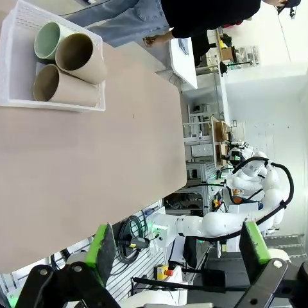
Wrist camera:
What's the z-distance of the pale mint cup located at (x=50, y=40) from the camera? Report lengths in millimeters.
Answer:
458
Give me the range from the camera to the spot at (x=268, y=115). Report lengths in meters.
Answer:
5.100
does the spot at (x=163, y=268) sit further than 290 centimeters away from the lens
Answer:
No
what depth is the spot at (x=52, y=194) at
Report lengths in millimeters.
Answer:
495
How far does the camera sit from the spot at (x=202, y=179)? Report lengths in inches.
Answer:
121.3
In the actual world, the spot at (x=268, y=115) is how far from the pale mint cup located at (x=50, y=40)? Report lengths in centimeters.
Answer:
556.7
